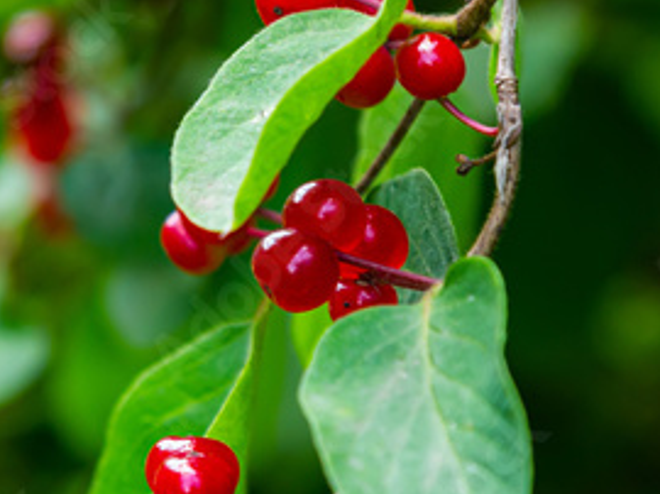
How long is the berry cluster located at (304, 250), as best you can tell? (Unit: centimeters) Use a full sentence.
From one end to the other, the berry cluster located at (304, 250) is roughly 2.4 cm.

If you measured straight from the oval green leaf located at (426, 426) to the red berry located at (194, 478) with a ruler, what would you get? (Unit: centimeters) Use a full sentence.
The distance from the oval green leaf located at (426, 426) to the red berry located at (194, 478) is 2.8 cm.

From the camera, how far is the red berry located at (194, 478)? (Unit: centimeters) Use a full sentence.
Along the camera's viewing axis, the red berry located at (194, 478) is 18.1 cm out.

